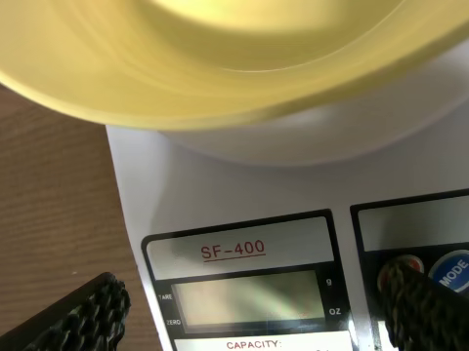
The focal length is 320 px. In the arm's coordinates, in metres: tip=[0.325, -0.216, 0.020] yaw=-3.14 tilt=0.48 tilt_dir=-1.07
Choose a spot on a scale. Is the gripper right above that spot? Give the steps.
Scale: at (266, 243)
Going straight down, the gripper lands at: (258, 275)
Error right in the image ≈ 0.002 m
Error up in the image ≈ 0.012 m
Image right, in the arm's axes = (cos(yaw), sin(yaw)) = (cos(-3.14), sin(-3.14)) = (-1.000, -0.002)
Image up, in the arm's axes = (-sin(yaw), cos(yaw)) = (0.002, -1.000)
Move = error right * image right + error up * image up = 0.002 * (-1.000, -0.002) + 0.012 * (0.002, -1.000) = (-0.002, -0.012) m
Target = tip + move = (0.325, -0.216) + (-0.002, -0.012) = (0.323, -0.228) m
Length of the move = sqrt((-0.002)^2 + (-0.012)^2) = 0.012 m
Lined up (within 0.02 m)? 0.012 < 0.02, so yes
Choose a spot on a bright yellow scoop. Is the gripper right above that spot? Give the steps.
Bright yellow scoop: at (90, 61)
Going straight down, the gripper lands at: (258, 275)
Error right in the image ≈ -0.024 m
Error up in the image ≈ 0.057 m
Image right, in the arm's axes = (cos(yaw), sin(yaw)) = (cos(-3.14), sin(-3.14)) = (-1.000, -0.002)
Image up, in the arm's axes = (-sin(yaw), cos(yaw)) = (0.002, -1.000)
Move = error right * image right + error up * image up = -0.024 * (-1.000, -0.002) + 0.057 * (0.002, -1.000) = (0.024, -0.057) m
Target = tip + move = (0.325, -0.216) + (0.024, -0.057) = (0.349, -0.273) m
Length of the move = sqrt(0.024^2 + (-0.057)^2) = 0.062 m
Lined up (within 0.02 m)? 0.062 >= 0.02, so no
